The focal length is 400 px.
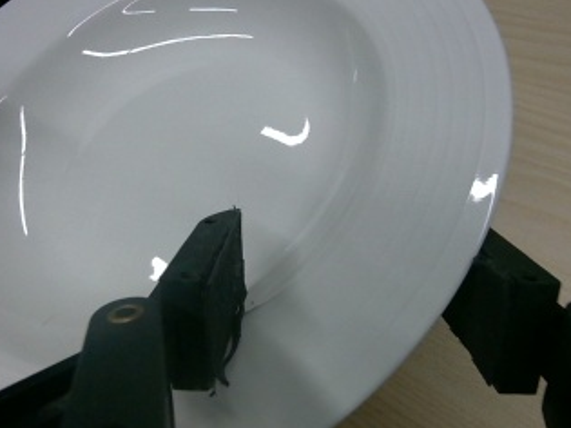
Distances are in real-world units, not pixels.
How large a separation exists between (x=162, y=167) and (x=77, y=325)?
0.06 m

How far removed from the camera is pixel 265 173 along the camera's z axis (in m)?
0.13

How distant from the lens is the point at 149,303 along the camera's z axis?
69 millimetres

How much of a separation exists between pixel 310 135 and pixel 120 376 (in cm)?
9.3

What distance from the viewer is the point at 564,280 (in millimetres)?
151

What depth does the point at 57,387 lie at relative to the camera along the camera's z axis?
0.07 metres

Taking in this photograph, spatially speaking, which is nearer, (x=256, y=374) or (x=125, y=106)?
(x=256, y=374)

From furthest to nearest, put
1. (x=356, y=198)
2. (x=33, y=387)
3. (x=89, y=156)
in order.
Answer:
(x=89, y=156), (x=356, y=198), (x=33, y=387)

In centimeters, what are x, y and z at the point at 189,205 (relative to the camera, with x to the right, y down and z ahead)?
(-3.2, -0.3, 13.5)

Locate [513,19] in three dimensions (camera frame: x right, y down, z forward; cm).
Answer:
(13.6, -11.6, 22.7)

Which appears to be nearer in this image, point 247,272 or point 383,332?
point 383,332

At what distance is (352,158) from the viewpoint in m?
0.10

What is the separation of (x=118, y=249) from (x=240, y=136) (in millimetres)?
57

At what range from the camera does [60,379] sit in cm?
6.5

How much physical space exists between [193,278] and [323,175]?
0.188 feet

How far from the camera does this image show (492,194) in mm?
77

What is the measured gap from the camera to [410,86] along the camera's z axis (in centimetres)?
9.5

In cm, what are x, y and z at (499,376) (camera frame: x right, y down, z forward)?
(4.0, 3.0, 7.1)

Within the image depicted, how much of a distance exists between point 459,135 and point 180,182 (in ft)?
0.32

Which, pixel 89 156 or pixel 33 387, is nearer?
pixel 33 387

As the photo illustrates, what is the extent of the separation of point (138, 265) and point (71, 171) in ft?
0.20

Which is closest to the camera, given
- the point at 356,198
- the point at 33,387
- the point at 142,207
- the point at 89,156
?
the point at 33,387

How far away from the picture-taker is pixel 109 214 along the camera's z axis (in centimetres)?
14.5
